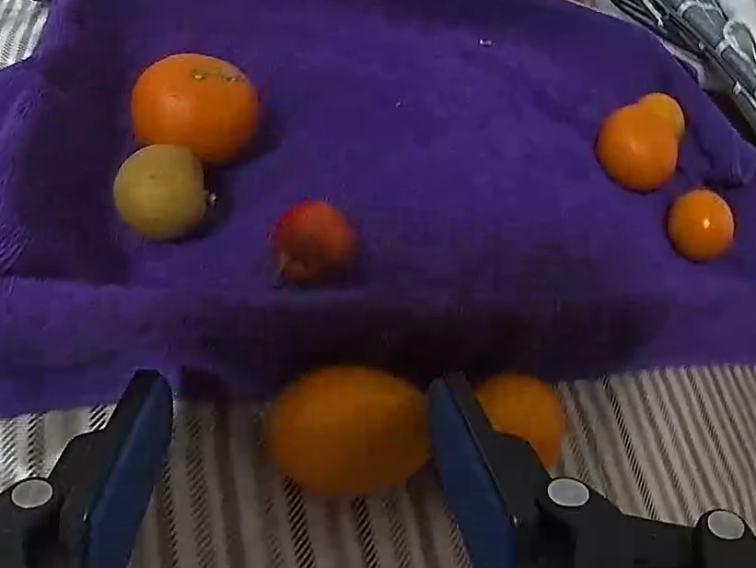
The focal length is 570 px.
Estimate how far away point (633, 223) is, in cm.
21.7
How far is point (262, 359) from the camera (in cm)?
12.4
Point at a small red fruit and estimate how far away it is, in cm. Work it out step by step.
Pixel: (312, 238)
Edges: (274, 249), (355, 232)
Size in pixels = √((355 - 274)² + (249 - 232)²) = 83 px
Actual size ≈ 2.3 cm
Depth = focal length × actual size / size in pixels = 570 × 2.3 / 83 = 15.8 cm
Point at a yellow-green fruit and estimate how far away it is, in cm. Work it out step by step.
Pixel: (159, 191)
Edges: (146, 145), (173, 239)
Size in pixels = √((173 - 146)² + (239 - 145)²) = 98 px
Actual size ≈ 2.7 cm
Depth = focal length × actual size / size in pixels = 570 × 2.7 / 98 = 15.7 cm
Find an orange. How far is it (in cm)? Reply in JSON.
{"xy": [344, 441], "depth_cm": 11.7}
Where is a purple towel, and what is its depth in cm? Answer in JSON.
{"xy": [401, 112], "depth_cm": 22.8}
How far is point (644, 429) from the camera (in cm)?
15.9
